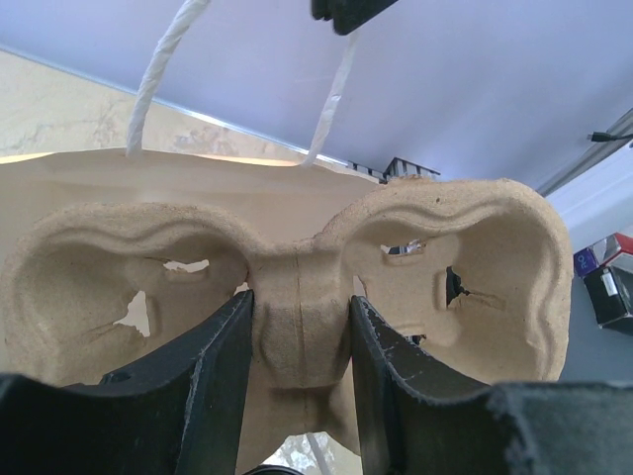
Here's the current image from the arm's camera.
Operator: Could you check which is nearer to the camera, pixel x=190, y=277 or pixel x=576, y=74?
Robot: Pixel x=190, y=277.
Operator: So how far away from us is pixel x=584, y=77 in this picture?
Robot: 56.3 cm.
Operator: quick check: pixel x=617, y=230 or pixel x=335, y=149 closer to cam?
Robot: Pixel x=617, y=230.
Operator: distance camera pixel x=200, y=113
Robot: 61.6 cm.
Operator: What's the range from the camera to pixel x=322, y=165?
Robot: 65.1 cm.
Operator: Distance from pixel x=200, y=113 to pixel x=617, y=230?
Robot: 57.4 cm.
